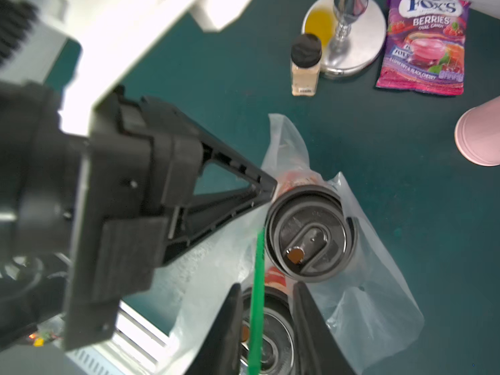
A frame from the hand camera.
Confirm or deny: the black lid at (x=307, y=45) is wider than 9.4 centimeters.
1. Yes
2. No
2
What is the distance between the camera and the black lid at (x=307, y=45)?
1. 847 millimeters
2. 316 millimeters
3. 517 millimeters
2
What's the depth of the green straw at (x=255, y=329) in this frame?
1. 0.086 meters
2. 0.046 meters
1
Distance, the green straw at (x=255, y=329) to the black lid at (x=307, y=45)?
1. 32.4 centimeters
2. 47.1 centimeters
1
